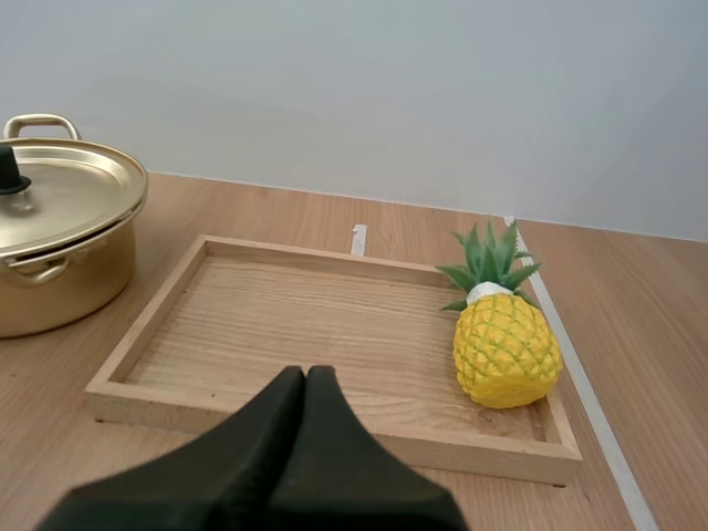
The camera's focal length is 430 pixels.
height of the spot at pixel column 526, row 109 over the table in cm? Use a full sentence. Measured up from the table, the spot at pixel column 526, row 109 is at 11.7 centimetres.
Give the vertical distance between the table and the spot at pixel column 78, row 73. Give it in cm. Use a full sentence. The spot at pixel column 78, row 73 is 9.9 centimetres above the table.
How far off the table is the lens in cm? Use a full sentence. The lens's height over the table is 21.9 centimetres.
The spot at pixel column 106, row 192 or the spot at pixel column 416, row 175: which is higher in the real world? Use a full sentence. Of the spot at pixel column 106, row 192 and the spot at pixel column 416, row 175, the spot at pixel column 106, row 192 is higher.
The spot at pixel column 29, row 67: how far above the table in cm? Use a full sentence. Measured up from the table, the spot at pixel column 29, row 67 is at 9.8 centimetres.
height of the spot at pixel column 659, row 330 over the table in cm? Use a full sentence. The spot at pixel column 659, row 330 is 0.0 centimetres above the table.
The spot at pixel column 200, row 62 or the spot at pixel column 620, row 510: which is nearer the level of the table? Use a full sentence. Of the spot at pixel column 200, row 62 and the spot at pixel column 620, row 510, the spot at pixel column 620, row 510 is lower.
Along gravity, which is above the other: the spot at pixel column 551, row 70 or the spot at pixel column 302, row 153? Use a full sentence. Of the spot at pixel column 551, row 70 and the spot at pixel column 302, row 153, the spot at pixel column 551, row 70 is higher.
